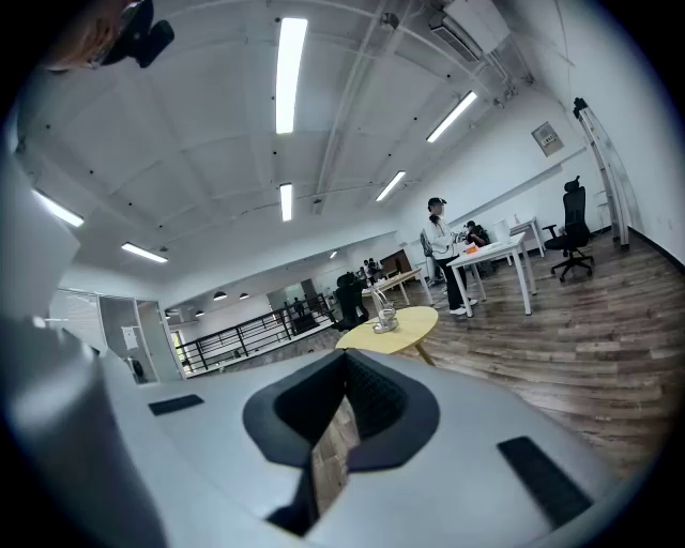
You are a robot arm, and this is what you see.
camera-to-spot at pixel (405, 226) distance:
5.6 metres.
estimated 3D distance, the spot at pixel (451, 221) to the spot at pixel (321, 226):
3.9 metres.
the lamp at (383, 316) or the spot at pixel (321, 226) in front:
The lamp at (383, 316).
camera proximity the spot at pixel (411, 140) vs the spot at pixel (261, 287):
The spot at pixel (411, 140).
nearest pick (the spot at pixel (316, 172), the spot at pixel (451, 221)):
The spot at pixel (316, 172).
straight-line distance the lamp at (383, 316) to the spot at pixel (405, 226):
5.4 metres.
